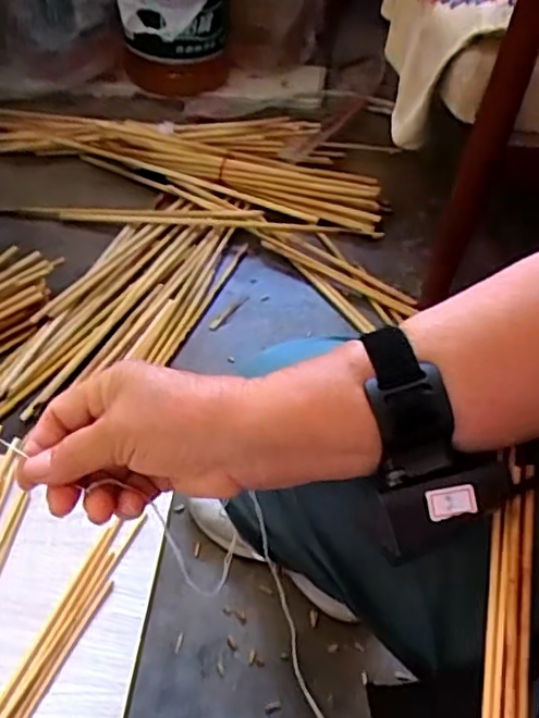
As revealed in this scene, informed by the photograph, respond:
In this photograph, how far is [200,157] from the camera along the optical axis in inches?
48.08

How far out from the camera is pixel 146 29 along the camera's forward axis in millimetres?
1299

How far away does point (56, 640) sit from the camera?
1.495 ft

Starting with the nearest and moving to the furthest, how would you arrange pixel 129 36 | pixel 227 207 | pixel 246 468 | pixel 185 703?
pixel 246 468 → pixel 185 703 → pixel 227 207 → pixel 129 36

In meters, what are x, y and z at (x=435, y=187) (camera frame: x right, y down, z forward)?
(0.348, -0.361, 1.407)

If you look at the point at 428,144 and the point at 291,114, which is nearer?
the point at 428,144

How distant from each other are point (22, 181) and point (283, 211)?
1.701 feet

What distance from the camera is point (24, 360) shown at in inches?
39.32

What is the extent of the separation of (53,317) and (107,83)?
699 mm

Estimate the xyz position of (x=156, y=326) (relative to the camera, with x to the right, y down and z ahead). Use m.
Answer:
(-0.177, -0.050, 1.033)

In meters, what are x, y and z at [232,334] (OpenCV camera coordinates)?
(-0.059, -0.039, 1.061)

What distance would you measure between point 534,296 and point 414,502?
11.3cm

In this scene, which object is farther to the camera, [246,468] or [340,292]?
[340,292]

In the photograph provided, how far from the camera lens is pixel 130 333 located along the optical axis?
3.361 feet

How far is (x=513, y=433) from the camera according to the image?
335 millimetres

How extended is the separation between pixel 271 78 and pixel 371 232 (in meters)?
0.558

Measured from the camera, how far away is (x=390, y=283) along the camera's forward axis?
1133 mm

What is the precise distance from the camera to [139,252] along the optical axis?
3.735 feet

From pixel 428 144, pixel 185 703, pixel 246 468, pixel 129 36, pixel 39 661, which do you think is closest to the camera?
pixel 246 468

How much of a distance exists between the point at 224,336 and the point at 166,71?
2.329 ft

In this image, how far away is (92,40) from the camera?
1.350 meters

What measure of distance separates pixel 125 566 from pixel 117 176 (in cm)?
93.4

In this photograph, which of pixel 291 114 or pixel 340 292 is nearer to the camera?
pixel 340 292
